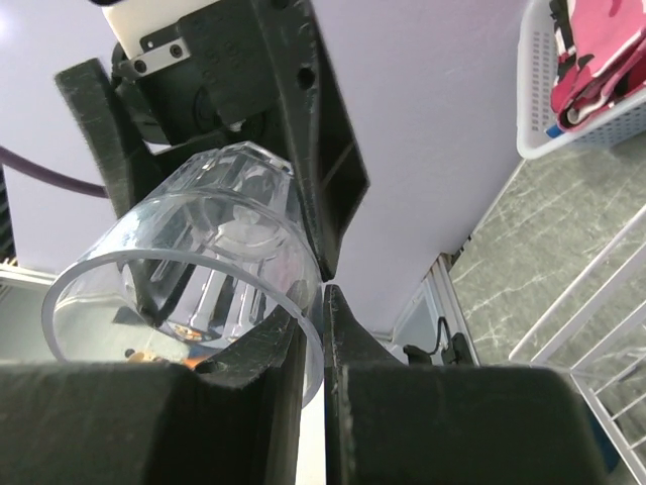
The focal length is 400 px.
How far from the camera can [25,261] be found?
862 millimetres

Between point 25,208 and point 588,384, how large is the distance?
98.5 cm

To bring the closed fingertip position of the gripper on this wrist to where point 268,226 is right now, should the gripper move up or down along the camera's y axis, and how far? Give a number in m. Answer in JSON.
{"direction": "up", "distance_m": 0.023}

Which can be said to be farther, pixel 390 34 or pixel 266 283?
pixel 390 34

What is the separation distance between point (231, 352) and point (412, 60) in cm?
62.5

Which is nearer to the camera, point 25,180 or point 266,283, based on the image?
point 266,283

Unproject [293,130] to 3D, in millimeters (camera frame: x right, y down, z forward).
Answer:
(-15, -43, 155)

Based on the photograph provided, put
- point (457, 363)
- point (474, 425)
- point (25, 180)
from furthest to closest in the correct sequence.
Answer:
point (25, 180), point (457, 363), point (474, 425)

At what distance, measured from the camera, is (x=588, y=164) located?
528 millimetres

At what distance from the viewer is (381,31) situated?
22.96 inches

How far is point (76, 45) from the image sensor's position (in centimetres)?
58.7

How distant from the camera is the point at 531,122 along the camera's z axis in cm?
51.5

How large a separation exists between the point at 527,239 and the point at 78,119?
606 mm

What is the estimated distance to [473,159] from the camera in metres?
0.72

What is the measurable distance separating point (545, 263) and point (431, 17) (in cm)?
39.1

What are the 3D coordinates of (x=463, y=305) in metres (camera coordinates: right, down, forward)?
(0.249, 0.122, 0.741)

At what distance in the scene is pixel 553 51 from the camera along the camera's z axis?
0.54m

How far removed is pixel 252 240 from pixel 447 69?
60.6cm

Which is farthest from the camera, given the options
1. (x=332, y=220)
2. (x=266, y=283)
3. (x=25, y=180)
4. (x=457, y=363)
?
(x=25, y=180)

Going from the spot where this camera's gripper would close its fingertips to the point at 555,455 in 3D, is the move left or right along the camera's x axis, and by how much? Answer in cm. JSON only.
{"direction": "right", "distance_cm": 2.2}

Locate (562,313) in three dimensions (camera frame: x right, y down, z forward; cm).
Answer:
(30.5, 9.6, 51.6)

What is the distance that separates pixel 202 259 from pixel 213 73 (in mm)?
120

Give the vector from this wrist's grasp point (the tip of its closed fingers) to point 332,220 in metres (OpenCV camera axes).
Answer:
(0.006, -0.026, 0.013)

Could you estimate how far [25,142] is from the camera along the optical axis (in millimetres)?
686

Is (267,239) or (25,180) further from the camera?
(25,180)

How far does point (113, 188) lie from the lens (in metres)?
0.17

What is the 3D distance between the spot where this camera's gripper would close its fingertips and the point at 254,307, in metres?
0.02
